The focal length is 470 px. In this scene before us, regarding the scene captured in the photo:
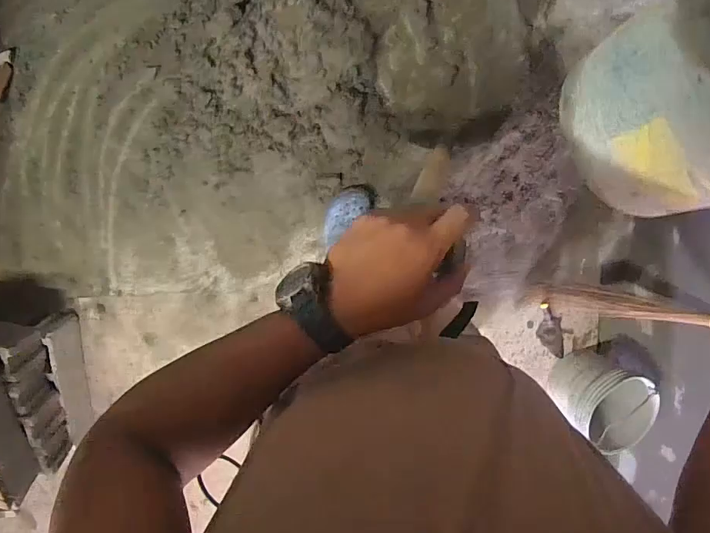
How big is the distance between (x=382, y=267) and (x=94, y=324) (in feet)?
4.29

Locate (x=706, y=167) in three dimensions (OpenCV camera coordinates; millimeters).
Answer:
(352, -96, 375)

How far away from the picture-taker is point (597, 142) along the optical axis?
1.620ft

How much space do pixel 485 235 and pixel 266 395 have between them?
1.16 m

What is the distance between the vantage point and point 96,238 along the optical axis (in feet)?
4.26

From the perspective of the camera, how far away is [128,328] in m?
1.37

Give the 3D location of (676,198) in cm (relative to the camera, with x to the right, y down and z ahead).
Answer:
(36.7, -7.4, 44.9)

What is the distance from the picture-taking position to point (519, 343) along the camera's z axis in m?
1.50

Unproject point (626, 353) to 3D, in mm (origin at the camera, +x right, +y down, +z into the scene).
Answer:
(995, 352, 1546)

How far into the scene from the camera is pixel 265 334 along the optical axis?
1.284 ft

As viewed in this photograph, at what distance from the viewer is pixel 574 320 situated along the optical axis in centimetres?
150.8

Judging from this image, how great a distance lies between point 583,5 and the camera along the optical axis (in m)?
1.25

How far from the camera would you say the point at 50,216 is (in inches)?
50.87

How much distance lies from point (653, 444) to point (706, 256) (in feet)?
2.48

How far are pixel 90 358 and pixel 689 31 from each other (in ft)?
5.49

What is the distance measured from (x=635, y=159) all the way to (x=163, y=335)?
1.37 meters

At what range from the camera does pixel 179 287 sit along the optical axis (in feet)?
4.49
